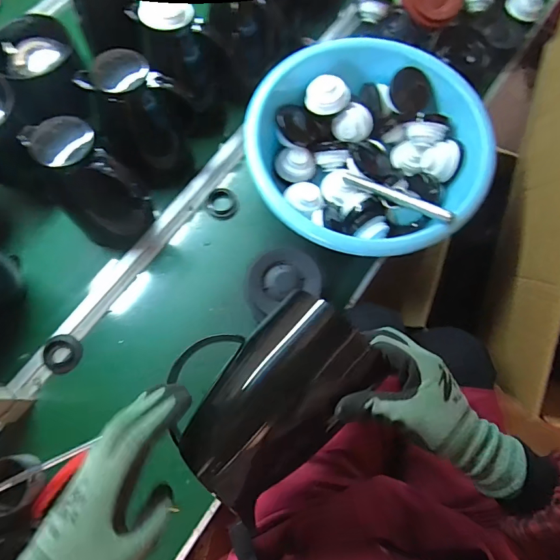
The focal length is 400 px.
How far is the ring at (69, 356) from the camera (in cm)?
64.6
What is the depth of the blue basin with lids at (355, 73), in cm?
70.0
